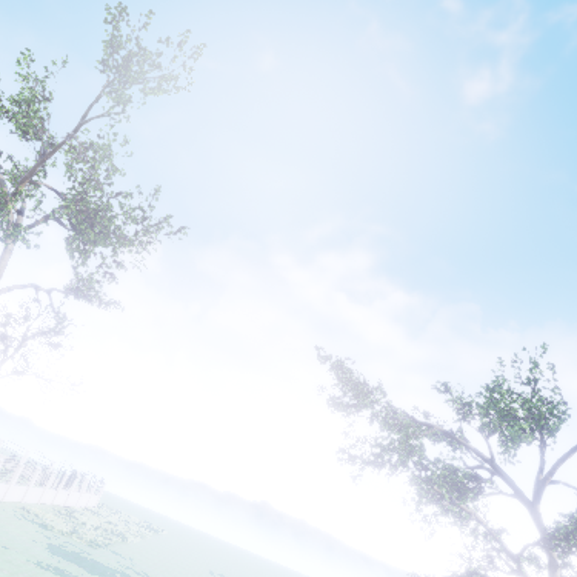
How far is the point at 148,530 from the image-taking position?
51.7m

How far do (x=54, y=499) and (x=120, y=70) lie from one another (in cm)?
3394

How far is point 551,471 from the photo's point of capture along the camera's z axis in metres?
18.6

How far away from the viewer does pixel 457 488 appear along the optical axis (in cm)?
1937

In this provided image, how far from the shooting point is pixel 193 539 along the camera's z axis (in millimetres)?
63295

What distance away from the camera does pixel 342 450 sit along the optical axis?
54.6ft

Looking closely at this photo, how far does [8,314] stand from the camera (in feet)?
148

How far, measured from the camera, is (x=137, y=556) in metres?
34.0

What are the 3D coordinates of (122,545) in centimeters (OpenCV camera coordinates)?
(-1201, 1799, 3571)

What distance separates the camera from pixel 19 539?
23482mm

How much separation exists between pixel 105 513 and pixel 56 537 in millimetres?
24463

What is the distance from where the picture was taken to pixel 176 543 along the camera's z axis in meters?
50.7

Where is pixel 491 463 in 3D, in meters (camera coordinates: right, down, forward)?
(7.61, 6.54, 20.10)

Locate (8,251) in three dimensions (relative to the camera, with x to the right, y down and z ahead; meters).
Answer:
(-21.77, -3.01, 36.31)
